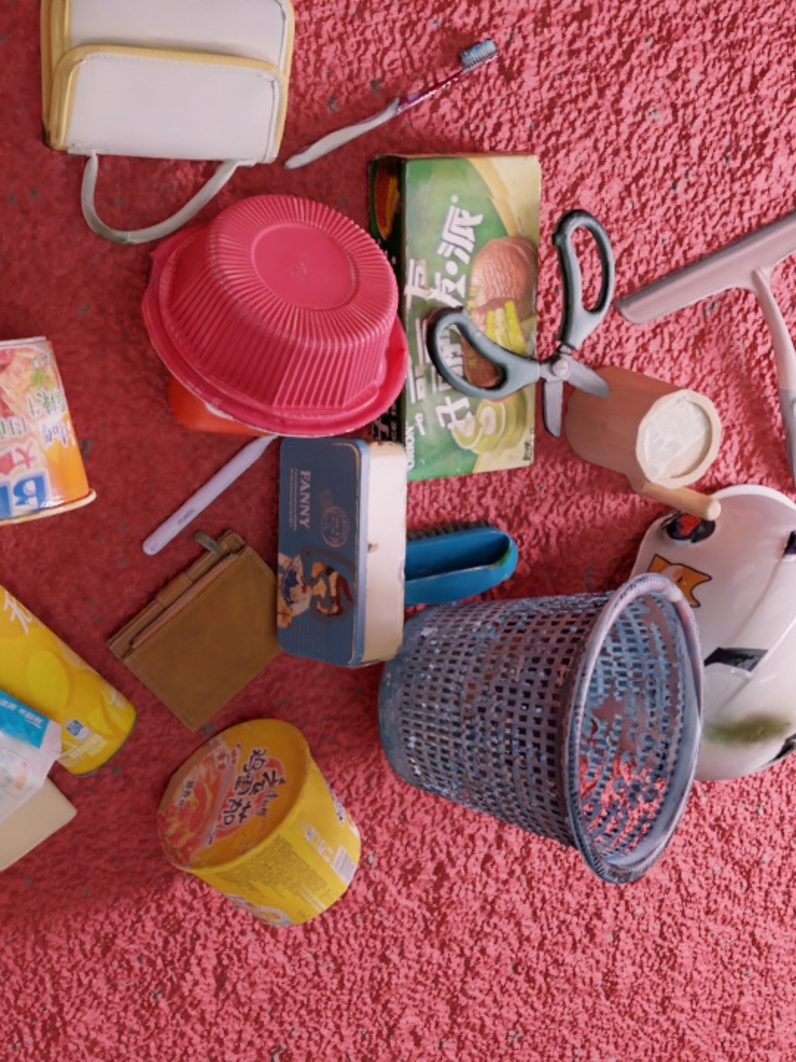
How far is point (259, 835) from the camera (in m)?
0.997
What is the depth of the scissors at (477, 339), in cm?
100.3
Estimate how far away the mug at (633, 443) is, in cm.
109.3
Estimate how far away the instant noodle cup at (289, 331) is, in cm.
91.0
